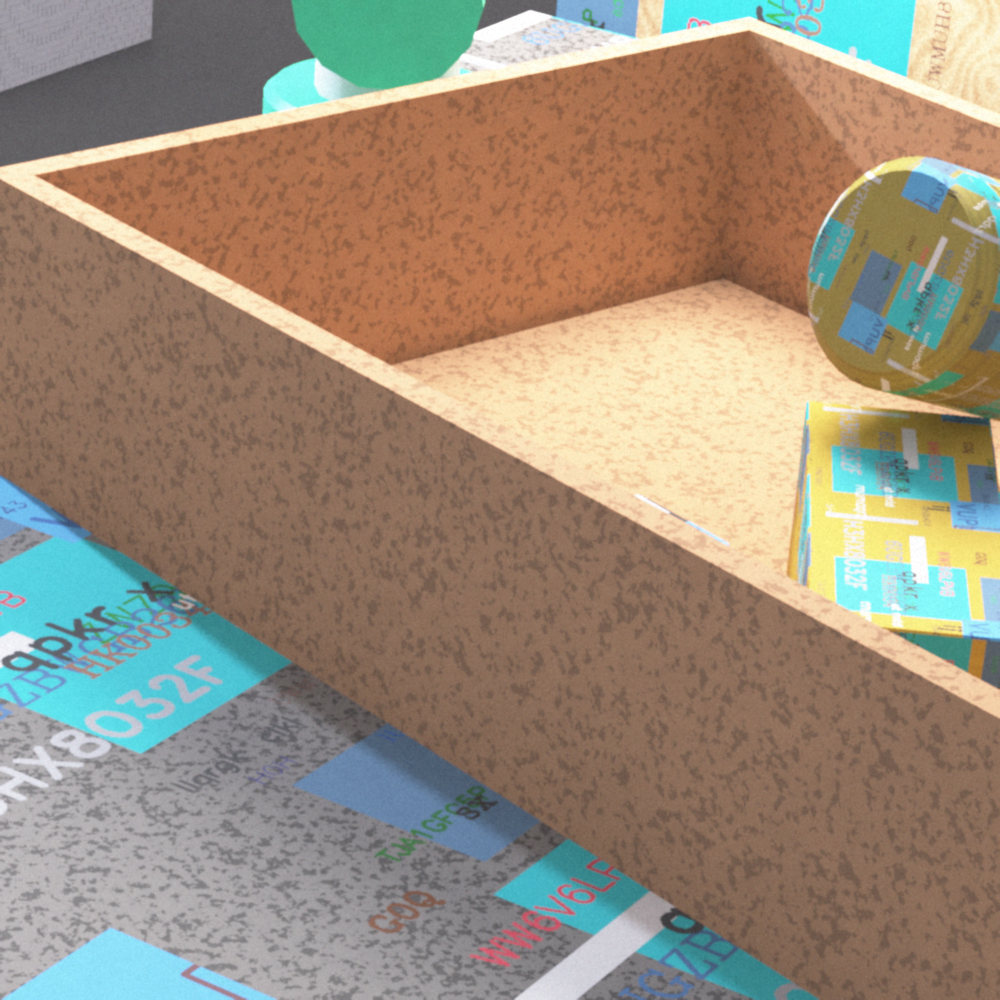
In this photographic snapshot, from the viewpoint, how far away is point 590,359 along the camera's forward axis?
1500 mm

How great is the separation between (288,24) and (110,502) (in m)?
3.73

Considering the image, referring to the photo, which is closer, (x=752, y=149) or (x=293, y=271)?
(x=293, y=271)

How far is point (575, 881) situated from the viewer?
111.7 centimetres

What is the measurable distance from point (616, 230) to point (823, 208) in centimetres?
9.0

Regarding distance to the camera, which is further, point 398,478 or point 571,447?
point 571,447

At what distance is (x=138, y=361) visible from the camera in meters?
1.27

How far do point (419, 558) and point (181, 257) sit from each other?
0.16 meters

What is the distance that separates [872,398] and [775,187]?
0.414 feet

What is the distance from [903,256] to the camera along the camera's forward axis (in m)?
1.24

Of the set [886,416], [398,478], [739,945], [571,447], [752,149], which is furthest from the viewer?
[752,149]

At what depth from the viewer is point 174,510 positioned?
4.179 ft

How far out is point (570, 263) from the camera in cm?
152.8

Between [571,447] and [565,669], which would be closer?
[565,669]

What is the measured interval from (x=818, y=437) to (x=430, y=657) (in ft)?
0.59

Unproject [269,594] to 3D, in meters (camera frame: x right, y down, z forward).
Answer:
(-0.081, 0.033, 1.240)

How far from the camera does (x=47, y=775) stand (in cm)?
115.4

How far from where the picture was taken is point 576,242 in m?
1.52

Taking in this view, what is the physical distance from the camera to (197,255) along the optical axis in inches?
54.56

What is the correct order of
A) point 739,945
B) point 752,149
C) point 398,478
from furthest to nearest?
1. point 752,149
2. point 398,478
3. point 739,945

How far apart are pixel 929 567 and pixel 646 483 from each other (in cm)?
23.5

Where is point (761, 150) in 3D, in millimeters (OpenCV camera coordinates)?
(115, -154, 1560)

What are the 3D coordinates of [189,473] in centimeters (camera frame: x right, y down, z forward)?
(-11.1, -0.9, 126.1)
